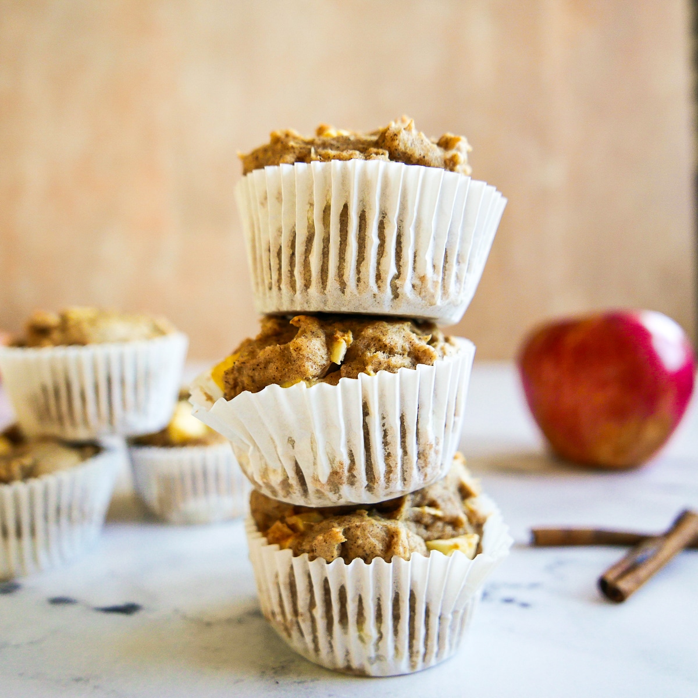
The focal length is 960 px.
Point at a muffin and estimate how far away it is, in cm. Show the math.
Position in the image: (339, 407)
Opposite edges: (195, 413), (463, 401)
Span in pixels = √((463 - 195)² + (413 - 401)²) = 268 px
Real span ≈ 6.7 cm
Distance = focal length × real span / span in pixels = 960 × 6.7 / 268 = 24.0 cm
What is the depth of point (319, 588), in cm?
24.2
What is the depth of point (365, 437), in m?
0.237
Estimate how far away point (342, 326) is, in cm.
24.6
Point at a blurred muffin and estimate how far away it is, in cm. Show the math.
Position in the image: (90, 327)
Opposite edges: (24, 328), (172, 326)
Span in pixels = √((172 - 24)² + (328 - 326)²) = 148 px
Real span ≈ 5.2 cm
Distance = focal length × real span / span in pixels = 960 × 5.2 / 148 = 33.7 cm
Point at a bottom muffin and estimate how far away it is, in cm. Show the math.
Position in the image: (377, 573)
Opposite edges: (259, 597), (506, 551)
Span in pixels = √((506 - 259)² + (597 - 551)²) = 251 px
Real span ≈ 6.4 cm
Distance = focal length × real span / span in pixels = 960 × 6.4 / 251 = 24.5 cm
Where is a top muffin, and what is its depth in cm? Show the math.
Position in the image: (363, 148)
Opposite edges: (239, 156), (470, 148)
Span in pixels = √((470 - 239)² + (156 - 148)²) = 231 px
Real span ≈ 5.9 cm
Distance = focal length × real span / span in pixels = 960 × 5.9 / 231 = 24.5 cm
